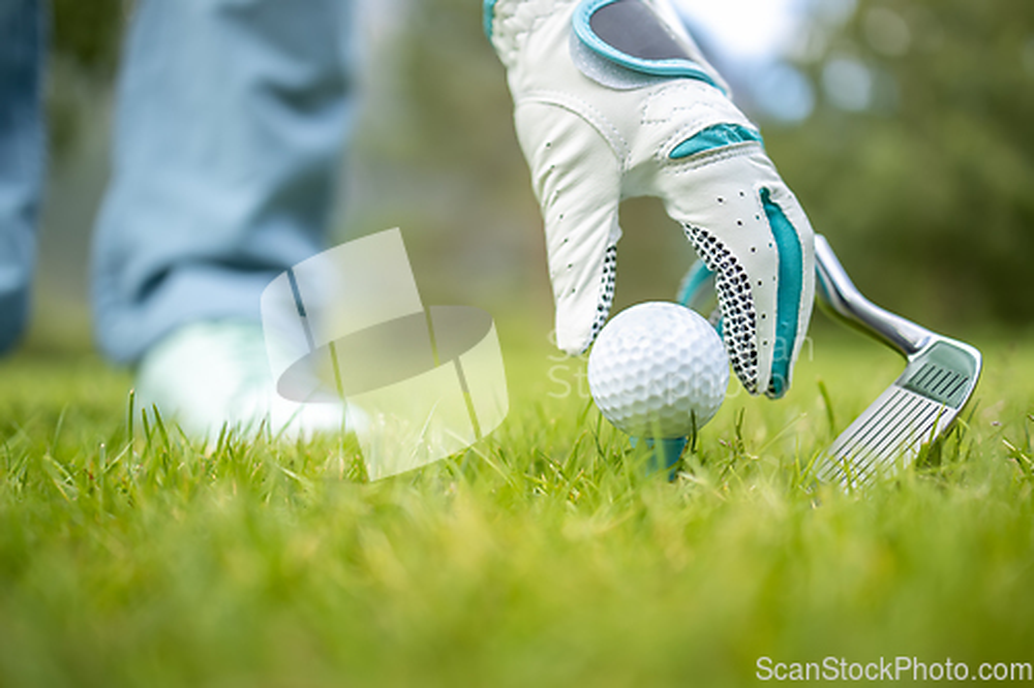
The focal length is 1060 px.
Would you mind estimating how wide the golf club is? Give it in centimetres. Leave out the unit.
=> 7.6
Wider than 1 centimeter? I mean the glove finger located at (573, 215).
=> yep
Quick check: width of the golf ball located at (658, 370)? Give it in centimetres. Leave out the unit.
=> 4.2
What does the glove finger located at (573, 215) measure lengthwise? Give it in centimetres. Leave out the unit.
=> 7.5
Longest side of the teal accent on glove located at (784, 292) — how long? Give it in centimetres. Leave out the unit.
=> 6.3
